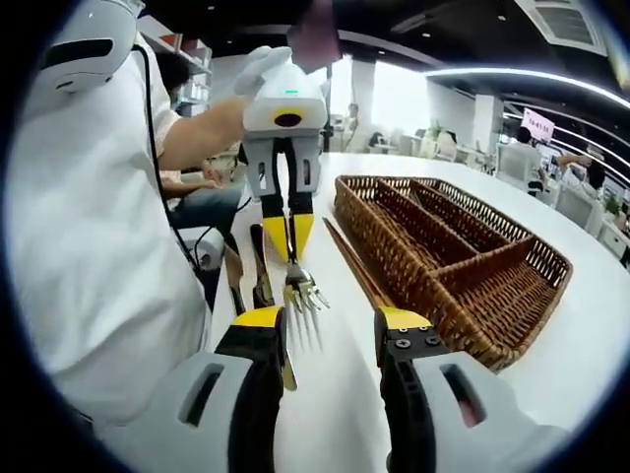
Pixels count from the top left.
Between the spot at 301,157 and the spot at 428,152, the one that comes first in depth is the spot at 301,157.
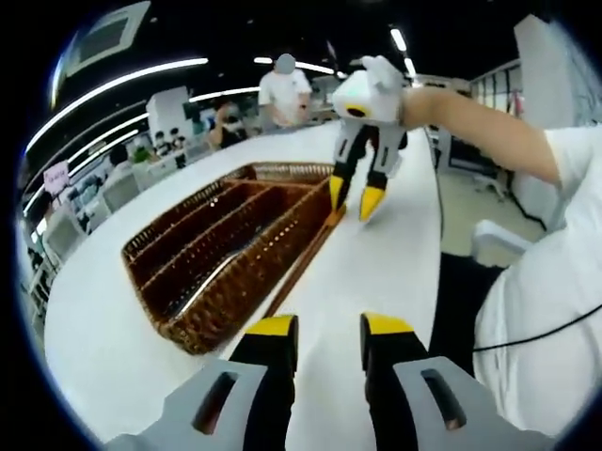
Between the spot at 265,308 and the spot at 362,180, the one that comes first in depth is the spot at 265,308.
